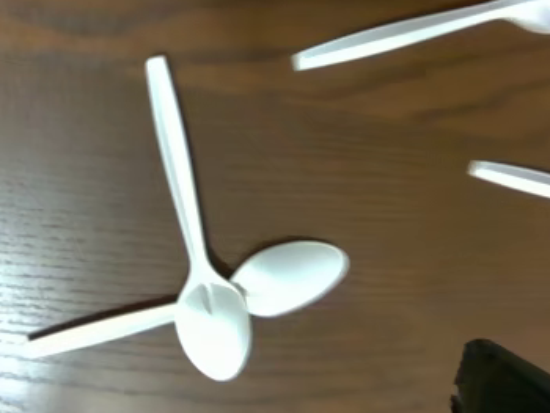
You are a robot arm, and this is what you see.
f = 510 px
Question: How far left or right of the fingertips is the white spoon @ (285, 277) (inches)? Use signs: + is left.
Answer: -1.3

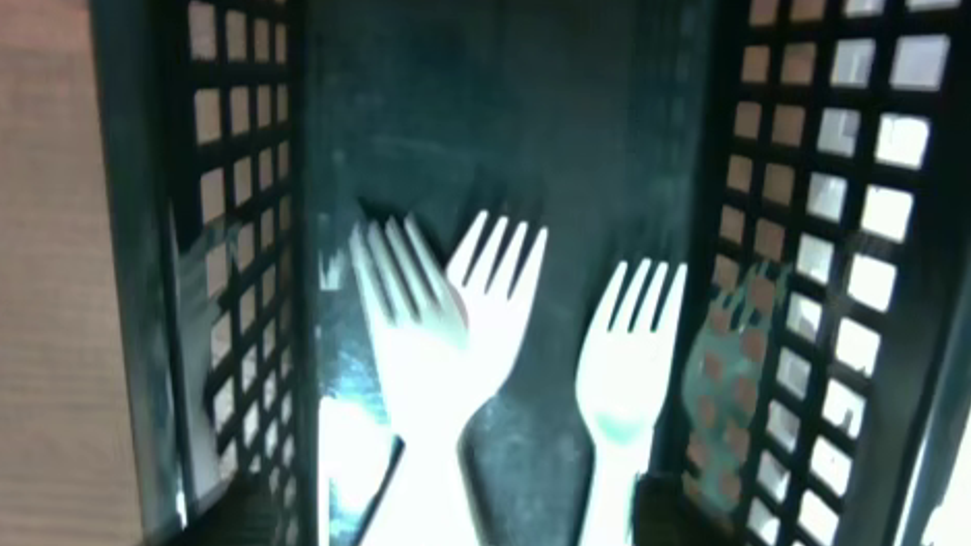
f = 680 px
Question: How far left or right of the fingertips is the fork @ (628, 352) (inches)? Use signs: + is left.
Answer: -2.0

